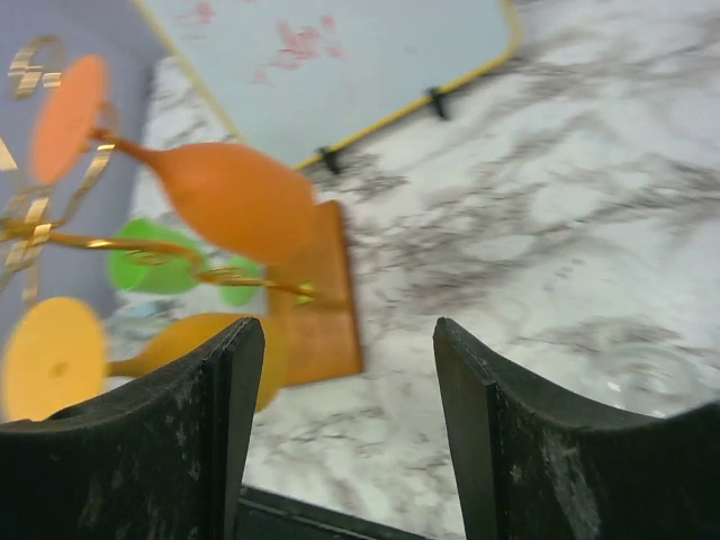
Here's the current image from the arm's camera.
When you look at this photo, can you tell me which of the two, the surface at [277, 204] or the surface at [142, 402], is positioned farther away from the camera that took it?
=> The surface at [277, 204].
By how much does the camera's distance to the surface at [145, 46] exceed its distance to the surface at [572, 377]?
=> 438 millimeters.
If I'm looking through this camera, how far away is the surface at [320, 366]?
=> 506 millimeters.
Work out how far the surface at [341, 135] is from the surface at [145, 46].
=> 553 millimeters.
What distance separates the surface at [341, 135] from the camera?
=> 543 millimeters.
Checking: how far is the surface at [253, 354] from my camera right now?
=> 136 millimeters.
